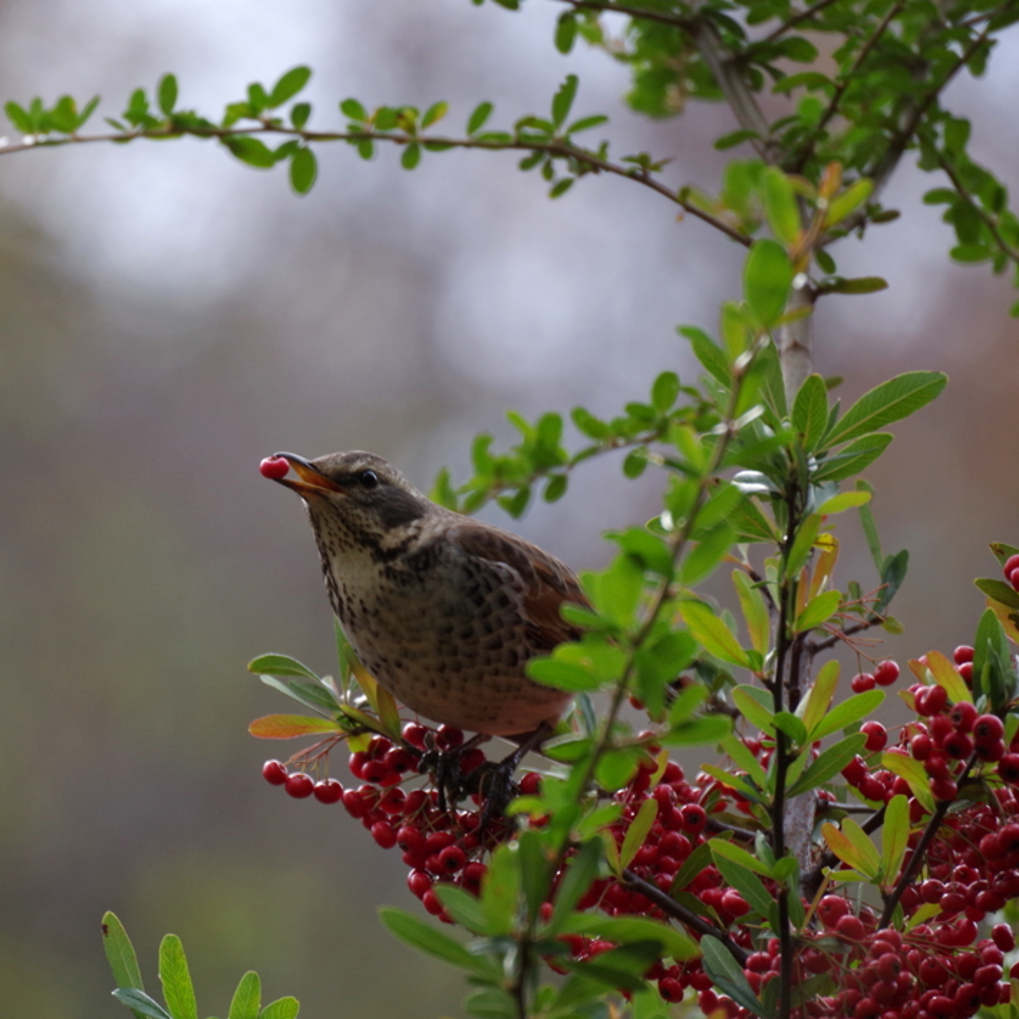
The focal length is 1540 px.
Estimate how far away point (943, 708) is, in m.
0.500
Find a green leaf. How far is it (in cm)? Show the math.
Location: (637, 933)
Edges: (574, 917), (696, 947)
Apparent span = √((696 − 574)² + (947 − 917)²) = 126 px
Physical span ≈ 3.4 cm
Distance = focal length × physical span ÷ apparent span = 1540 × 3.4 ÷ 126 = 41.6 cm
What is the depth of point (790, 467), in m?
0.488
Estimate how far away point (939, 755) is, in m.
0.492
